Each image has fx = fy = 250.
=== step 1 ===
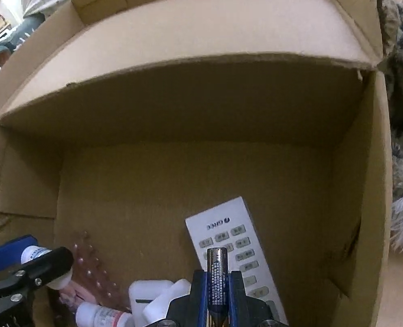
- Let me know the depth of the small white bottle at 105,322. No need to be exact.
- It's 16 cm away.
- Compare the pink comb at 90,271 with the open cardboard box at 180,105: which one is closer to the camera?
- It looks like the open cardboard box is nearer.
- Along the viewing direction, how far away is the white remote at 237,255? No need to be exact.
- 15 cm or so.
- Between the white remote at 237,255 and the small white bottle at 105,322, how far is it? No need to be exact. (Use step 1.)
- The distance is about 12 cm.
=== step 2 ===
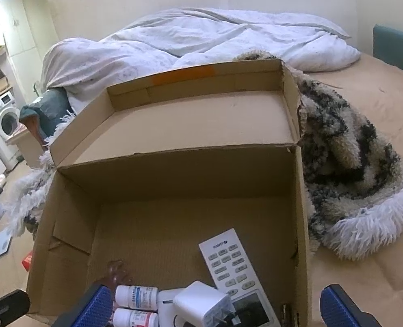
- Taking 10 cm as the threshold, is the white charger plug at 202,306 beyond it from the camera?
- yes
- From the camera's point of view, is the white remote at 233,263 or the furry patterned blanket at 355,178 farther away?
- The furry patterned blanket is further away.
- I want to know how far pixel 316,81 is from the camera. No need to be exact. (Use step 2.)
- Pixel 316,81 sits about 33 cm away.
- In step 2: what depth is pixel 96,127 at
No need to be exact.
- Roughly 37 cm.
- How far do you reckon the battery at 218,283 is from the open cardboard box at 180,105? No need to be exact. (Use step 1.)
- About 10 cm.
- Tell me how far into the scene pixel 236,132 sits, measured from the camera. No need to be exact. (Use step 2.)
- Roughly 25 cm.
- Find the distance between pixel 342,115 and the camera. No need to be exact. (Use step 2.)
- Close to 29 cm.
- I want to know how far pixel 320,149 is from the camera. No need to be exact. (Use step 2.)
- Depth: 31 cm.
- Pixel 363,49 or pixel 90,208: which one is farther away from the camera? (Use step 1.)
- I think pixel 90,208.
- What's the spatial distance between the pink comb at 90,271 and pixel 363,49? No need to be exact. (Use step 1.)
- Close to 26 cm.
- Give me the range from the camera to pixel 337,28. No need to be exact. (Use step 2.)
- 123 cm.
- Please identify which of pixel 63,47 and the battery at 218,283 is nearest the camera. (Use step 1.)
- The nearer one is the battery at 218,283.
